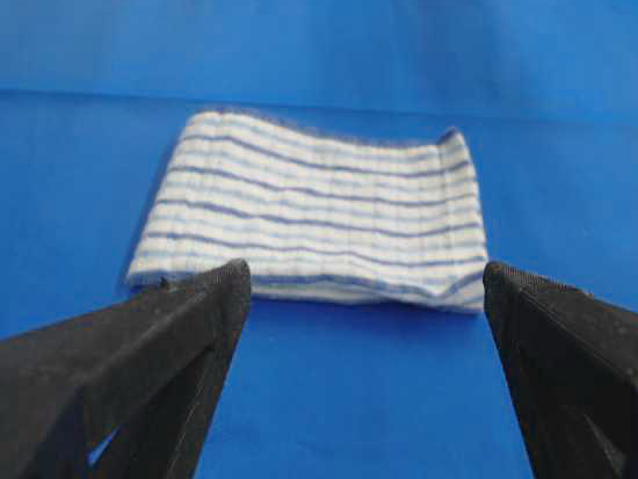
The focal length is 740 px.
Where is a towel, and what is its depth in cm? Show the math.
Location: (316, 205)
Opposite edges: (154, 195), (482, 224)
Span in pixels = √((482 - 154)² + (224 - 195)²) = 329 px
Actual span ≈ 18.4 cm
Depth = focal length × actual span / span in pixels = 740 × 18.4 / 329 = 41.4 cm
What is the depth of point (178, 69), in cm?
53.7
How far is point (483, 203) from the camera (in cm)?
45.3
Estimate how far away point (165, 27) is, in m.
0.583
